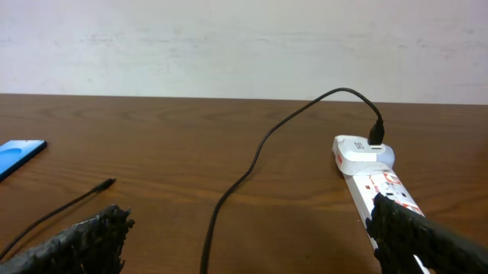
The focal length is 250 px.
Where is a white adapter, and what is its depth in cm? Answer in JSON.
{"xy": [363, 159], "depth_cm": 31.6}
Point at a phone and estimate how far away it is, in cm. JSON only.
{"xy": [19, 151], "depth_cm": 42.3}
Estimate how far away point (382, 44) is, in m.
0.531
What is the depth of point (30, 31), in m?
0.586
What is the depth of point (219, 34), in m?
0.549
